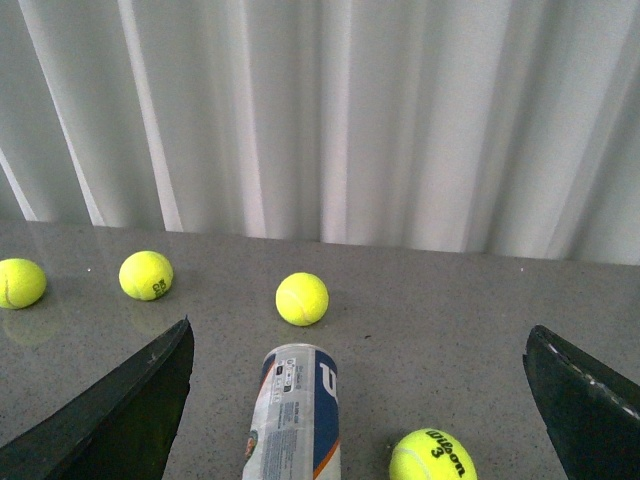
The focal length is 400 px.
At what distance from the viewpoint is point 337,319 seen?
54.2 cm

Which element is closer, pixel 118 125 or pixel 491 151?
pixel 491 151

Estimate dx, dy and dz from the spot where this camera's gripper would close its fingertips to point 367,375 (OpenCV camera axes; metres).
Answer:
(0.046, 0.128, 0.357)

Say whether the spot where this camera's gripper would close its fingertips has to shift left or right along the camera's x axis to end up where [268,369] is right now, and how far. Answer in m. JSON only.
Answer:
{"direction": "left", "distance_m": 0.058}

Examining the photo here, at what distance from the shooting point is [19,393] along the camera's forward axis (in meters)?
0.427

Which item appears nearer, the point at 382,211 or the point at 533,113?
the point at 533,113

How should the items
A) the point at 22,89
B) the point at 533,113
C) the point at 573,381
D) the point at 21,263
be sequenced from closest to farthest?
the point at 573,381, the point at 21,263, the point at 533,113, the point at 22,89

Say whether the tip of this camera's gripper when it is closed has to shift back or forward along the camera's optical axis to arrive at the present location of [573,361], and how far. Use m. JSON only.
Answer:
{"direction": "back", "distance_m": 0.018}

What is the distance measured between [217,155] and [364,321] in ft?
1.261

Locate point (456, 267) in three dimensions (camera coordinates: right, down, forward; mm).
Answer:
(226, 38, 661)

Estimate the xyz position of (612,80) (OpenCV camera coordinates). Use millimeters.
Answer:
(391, -220, 527)

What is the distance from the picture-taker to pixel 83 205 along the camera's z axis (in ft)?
2.510

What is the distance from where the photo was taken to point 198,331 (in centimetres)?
51.7

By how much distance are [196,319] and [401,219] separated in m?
0.390

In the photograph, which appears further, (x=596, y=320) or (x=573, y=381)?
(x=596, y=320)

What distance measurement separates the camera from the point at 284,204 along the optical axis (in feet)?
2.347

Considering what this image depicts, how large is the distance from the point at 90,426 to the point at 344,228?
2.129 ft

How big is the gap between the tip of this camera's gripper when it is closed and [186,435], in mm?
360

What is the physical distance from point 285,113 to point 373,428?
46.8 cm

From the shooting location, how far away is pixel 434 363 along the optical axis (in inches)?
18.61

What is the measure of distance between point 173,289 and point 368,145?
0.373 meters

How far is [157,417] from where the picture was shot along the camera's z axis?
0.082 metres

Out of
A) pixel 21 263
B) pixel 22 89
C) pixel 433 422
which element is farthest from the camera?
pixel 22 89

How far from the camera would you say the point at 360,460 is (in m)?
0.368

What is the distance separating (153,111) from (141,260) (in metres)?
0.235

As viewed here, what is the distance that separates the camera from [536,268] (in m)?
0.661

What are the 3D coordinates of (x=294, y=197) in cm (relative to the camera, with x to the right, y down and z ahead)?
(-4.6, -8.5, 71.7)
